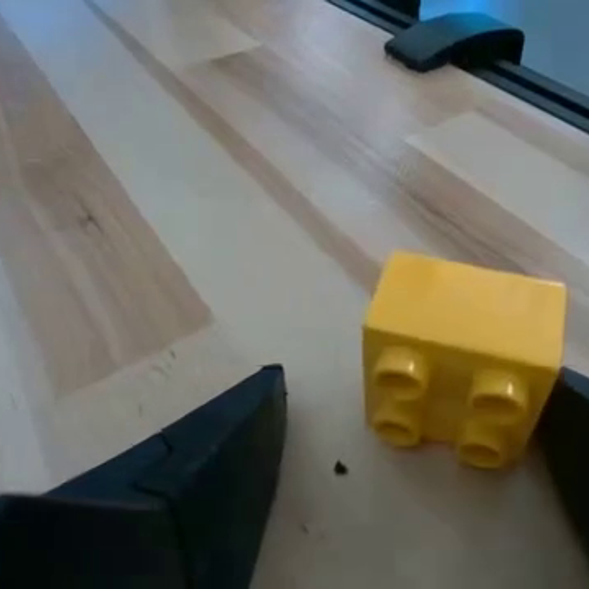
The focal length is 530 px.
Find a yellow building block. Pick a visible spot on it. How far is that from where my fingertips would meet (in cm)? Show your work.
Where the fingertips would meet: at (420, 392), depth ≈ 11.0 cm
Yellow building block: at (467, 354), depth ≈ 8.2 cm
Forward = object depth − fingertip depth = 8.2 − 11.0 = -2.8 cm
Right of the fingertips ≈ 0.5 cm
Down from the fingertips ≈ -1.1 cm
Straight-line distance = √(forward² + right² + down²) = √((-2.8)² + 0.5² + (-1.1)²) = 3.0 cm
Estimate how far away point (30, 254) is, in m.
0.146
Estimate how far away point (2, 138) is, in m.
0.189
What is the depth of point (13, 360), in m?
0.122
